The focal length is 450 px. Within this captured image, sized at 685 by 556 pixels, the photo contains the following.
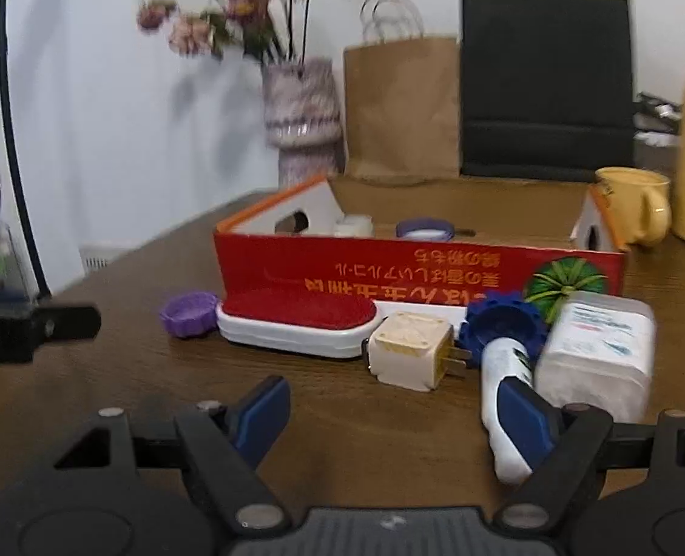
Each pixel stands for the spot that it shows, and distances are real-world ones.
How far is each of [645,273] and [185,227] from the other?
637mm

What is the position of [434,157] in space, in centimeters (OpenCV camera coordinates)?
(13.9, -18.6, 66.7)

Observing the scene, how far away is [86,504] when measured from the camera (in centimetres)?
5.4

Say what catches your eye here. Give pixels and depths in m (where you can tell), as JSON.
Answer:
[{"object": "purple ring cap", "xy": [188, 314]}, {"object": "blue gear cap", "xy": [506, 322], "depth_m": 0.257}, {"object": "cream plug adapter", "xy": [412, 350], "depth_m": 0.258}, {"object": "white tube", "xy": [502, 361], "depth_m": 0.239}, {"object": "open red cardboard box", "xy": [394, 264], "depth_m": 0.322}, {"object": "clear plastic box", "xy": [600, 355]}]

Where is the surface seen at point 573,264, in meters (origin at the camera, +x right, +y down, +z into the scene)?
(0.151, -0.009, 0.269)

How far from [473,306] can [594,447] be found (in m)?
0.20

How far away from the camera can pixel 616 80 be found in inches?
19.09

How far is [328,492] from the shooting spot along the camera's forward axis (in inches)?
7.99

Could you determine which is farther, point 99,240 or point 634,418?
point 99,240

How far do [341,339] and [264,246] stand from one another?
0.11m

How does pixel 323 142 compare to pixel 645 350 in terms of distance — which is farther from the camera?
pixel 323 142

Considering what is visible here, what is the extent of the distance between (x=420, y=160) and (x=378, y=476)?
557 mm

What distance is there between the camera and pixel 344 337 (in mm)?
295

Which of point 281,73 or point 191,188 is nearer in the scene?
point 281,73

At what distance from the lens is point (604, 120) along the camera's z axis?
1.687 ft

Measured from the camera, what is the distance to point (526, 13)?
1.666 ft

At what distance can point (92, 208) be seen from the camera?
3.914 feet

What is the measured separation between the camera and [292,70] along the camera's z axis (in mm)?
663
